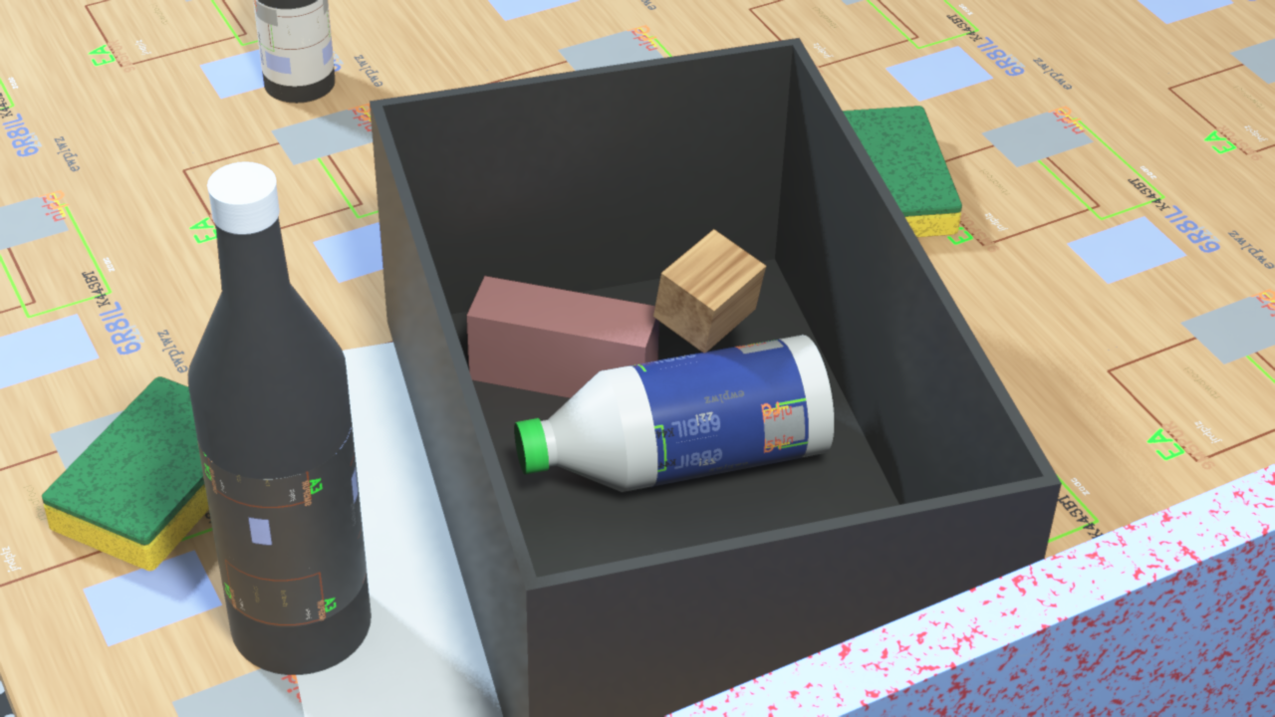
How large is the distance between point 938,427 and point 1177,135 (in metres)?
0.458

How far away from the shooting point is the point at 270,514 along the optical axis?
3.408 ft

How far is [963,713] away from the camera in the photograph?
0.575 metres

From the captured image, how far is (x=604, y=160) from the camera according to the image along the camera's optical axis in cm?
128.3

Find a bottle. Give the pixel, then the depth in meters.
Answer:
(688, 417), 1.183 meters

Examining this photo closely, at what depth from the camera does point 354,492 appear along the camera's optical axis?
3.517 feet

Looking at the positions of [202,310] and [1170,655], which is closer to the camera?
[1170,655]

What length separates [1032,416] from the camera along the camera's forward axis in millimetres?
1279

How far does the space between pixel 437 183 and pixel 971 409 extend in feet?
1.190

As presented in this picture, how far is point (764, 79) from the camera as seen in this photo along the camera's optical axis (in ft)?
4.183

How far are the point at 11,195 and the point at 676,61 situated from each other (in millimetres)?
474

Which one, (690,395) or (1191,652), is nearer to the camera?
(1191,652)

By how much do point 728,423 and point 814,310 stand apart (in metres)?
0.153

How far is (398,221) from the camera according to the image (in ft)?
3.856

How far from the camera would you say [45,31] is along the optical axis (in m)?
1.554

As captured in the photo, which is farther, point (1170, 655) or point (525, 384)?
point (525, 384)

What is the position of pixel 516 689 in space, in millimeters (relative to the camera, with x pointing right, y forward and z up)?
(-59, 1038, -162)

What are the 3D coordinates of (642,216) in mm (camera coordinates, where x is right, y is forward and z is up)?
(3, 1322, 88)
